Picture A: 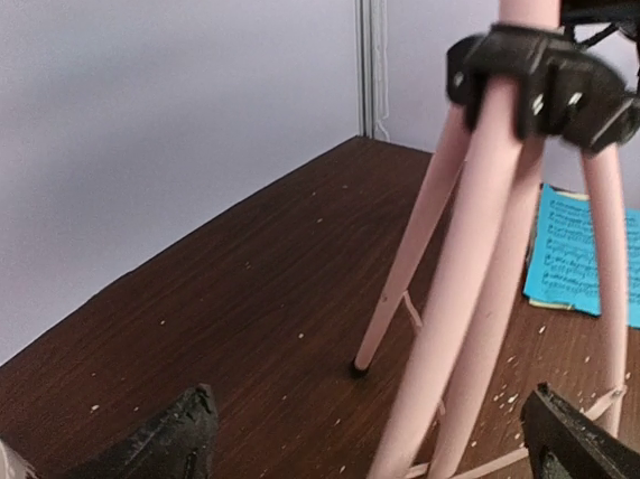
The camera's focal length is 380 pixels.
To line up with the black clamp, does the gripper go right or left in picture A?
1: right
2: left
1
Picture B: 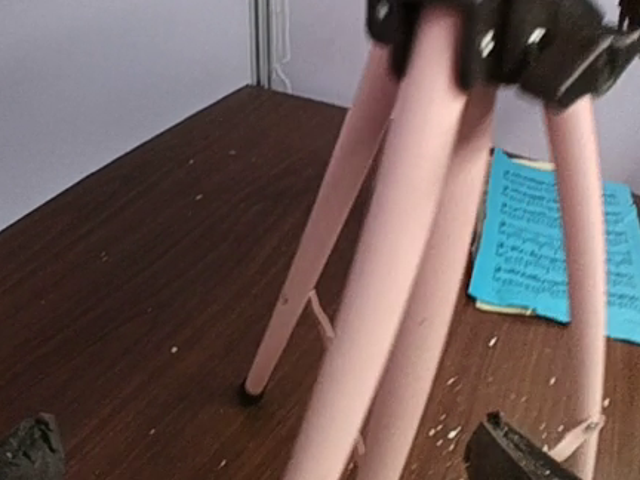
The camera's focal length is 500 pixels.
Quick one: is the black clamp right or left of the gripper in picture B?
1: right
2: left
1
